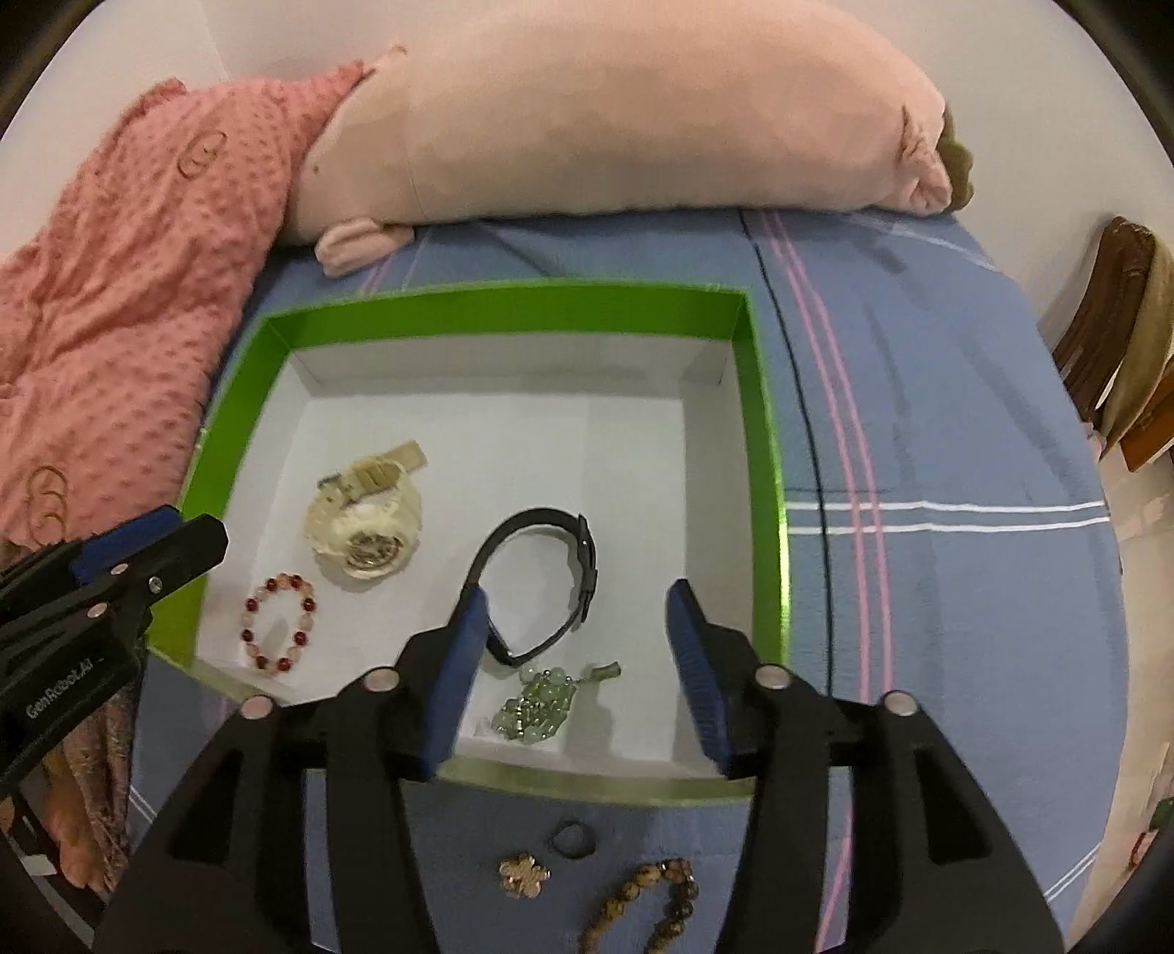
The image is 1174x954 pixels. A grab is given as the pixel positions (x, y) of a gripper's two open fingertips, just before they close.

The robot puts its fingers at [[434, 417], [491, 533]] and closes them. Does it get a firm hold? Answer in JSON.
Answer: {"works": false, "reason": "misses"}

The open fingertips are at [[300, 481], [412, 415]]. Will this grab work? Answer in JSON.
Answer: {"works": false, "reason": "misses"}

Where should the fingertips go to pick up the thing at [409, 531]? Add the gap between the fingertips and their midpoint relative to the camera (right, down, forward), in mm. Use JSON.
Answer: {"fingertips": [[335, 576], [431, 440]], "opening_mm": 90, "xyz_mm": [-104, 15, 220]}

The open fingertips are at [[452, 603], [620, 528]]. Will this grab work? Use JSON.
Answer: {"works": true}

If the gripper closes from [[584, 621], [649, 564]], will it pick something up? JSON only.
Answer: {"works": false, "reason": "finger_hits_object"}

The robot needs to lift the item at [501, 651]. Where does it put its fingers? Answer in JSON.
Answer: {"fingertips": [[552, 580], [617, 529]]}

